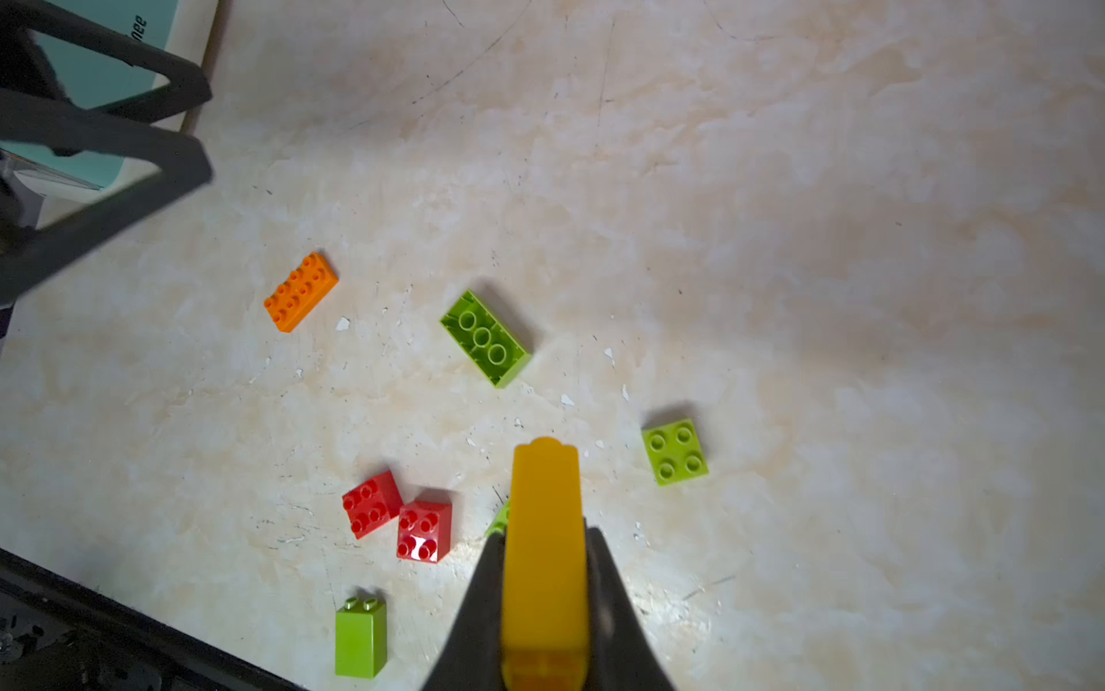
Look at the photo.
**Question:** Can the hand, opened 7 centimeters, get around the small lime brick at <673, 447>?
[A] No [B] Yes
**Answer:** B

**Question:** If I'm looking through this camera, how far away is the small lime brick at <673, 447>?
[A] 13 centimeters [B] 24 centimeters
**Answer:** B

